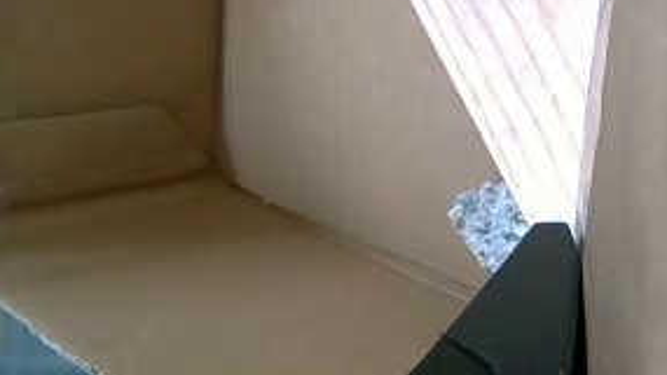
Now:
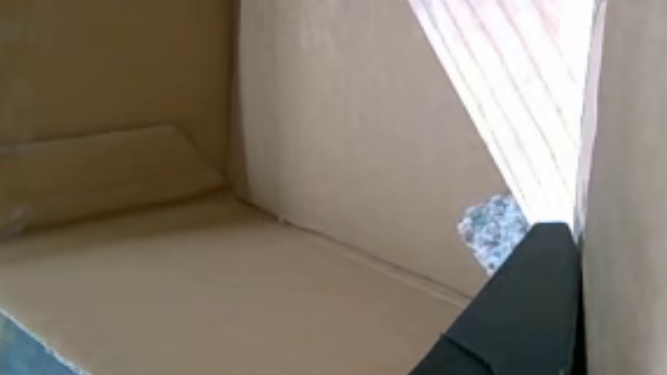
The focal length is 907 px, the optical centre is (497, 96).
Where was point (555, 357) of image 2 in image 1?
on the gripper
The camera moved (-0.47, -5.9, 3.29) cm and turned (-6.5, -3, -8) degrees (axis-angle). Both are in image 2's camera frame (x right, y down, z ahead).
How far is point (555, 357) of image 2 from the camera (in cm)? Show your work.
Match in image 1: it moves with the camera, so can't triangulate
Estimated depth ≈ 7.0 cm
